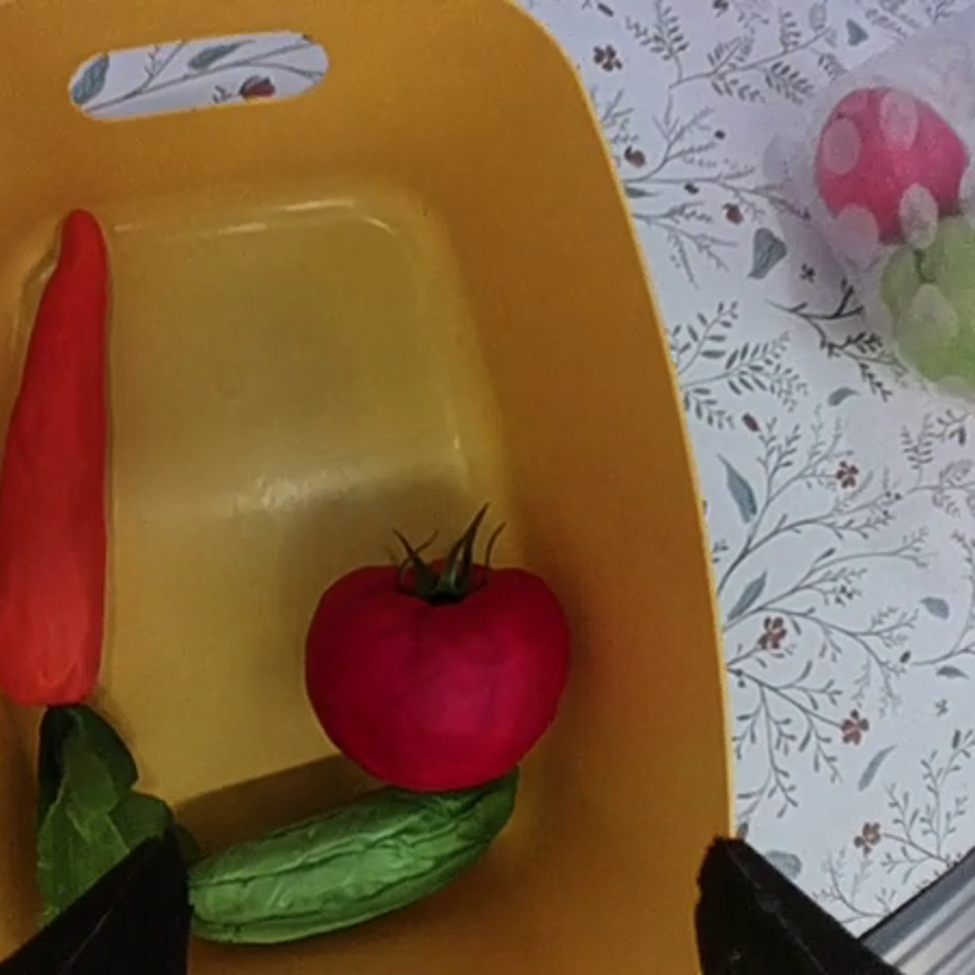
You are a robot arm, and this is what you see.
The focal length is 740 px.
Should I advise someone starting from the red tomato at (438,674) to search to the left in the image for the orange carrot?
Yes.

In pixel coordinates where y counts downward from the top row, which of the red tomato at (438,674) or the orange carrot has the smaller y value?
The orange carrot.

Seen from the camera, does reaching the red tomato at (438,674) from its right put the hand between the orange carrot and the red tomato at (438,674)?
No.

